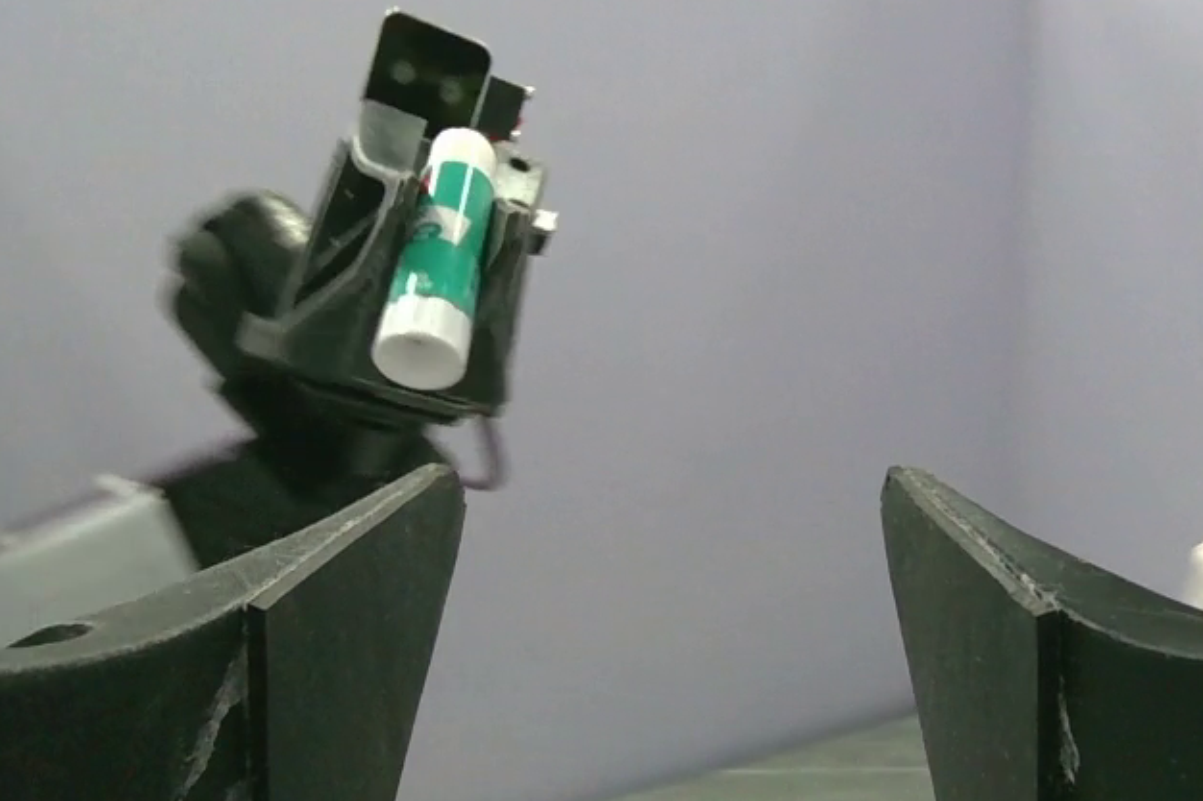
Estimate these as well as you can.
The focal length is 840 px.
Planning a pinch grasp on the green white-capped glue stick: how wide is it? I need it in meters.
0.017 metres.
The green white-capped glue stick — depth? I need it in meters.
0.181 metres.
